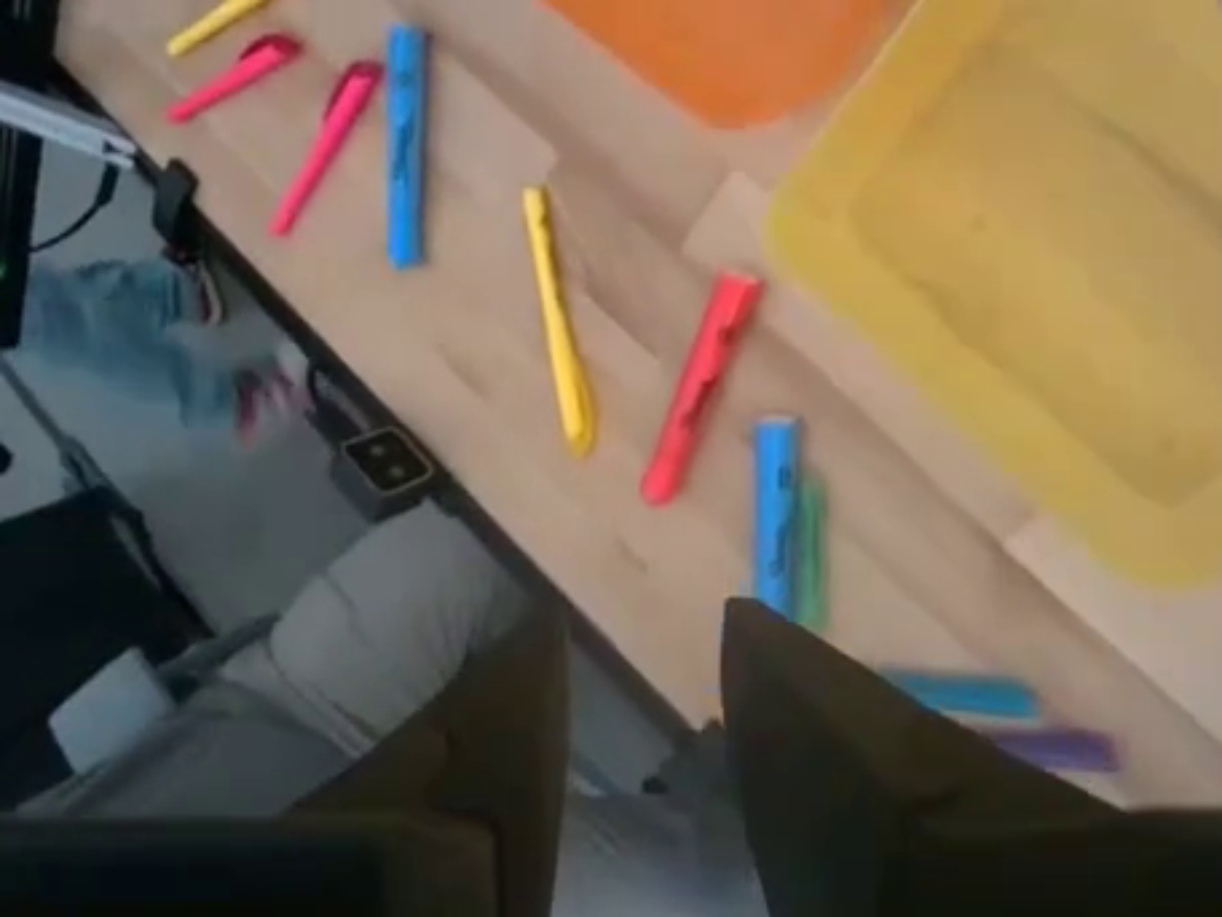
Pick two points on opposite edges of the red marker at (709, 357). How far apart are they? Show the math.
Real span: about 11.8 cm
Endpoints: (652, 503), (742, 277)
Span in pixels = sqrt((742 - 652)^2 + (503 - 277)^2) = 243 px
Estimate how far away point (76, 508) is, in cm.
260.3
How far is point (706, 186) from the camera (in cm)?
38.6
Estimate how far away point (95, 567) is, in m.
2.523
